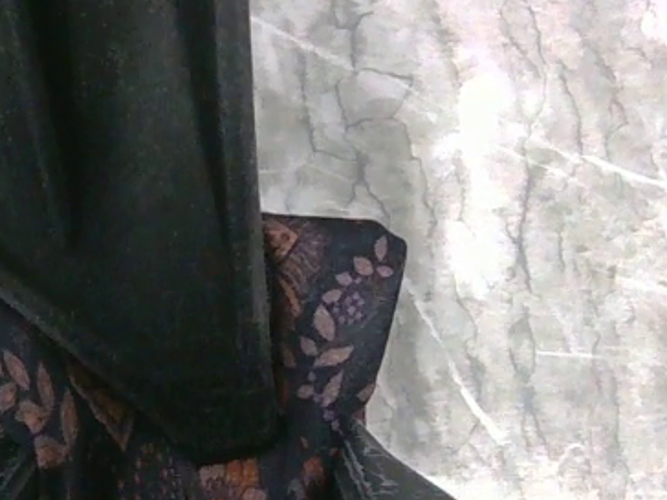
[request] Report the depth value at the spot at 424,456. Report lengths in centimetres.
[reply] 16.1 centimetres, roughly.
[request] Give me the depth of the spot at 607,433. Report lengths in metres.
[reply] 0.169 metres.
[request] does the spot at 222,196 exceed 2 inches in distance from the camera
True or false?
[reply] True
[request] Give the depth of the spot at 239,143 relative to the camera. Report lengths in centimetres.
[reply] Roughly 9.3 centimetres.
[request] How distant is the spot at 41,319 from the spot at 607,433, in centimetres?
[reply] Estimated: 12.1 centimetres.
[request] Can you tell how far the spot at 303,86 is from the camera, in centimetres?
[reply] The camera is 17.2 centimetres from the spot at 303,86.
